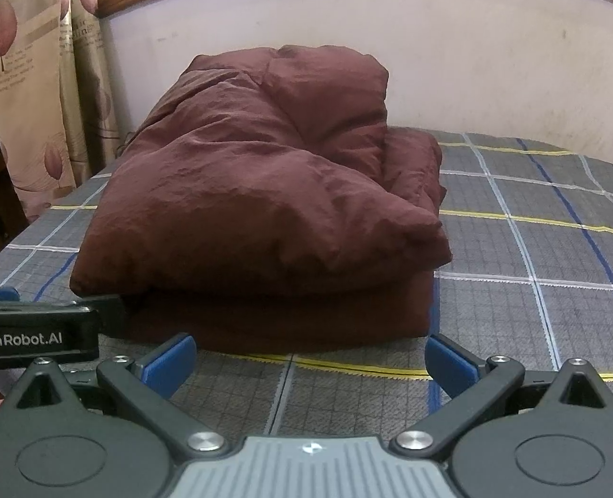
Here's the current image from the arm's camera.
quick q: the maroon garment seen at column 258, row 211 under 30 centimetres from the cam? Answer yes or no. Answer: Yes.
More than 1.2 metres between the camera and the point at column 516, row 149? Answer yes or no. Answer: No.
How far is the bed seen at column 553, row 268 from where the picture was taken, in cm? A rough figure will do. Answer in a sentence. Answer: The estimated depth of the bed seen at column 553, row 268 from the camera is 29 centimetres.
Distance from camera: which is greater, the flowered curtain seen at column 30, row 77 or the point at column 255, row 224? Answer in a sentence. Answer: Of the flowered curtain seen at column 30, row 77 and the point at column 255, row 224, the one with the larger depth is the flowered curtain seen at column 30, row 77.
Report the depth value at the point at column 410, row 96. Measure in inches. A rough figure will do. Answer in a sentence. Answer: The distance from the camera to the point at column 410, row 96 is 24 inches.
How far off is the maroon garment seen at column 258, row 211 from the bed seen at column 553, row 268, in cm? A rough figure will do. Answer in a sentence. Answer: A straight line from the bed seen at column 553, row 268 to the maroon garment seen at column 258, row 211 would be 29 centimetres long.
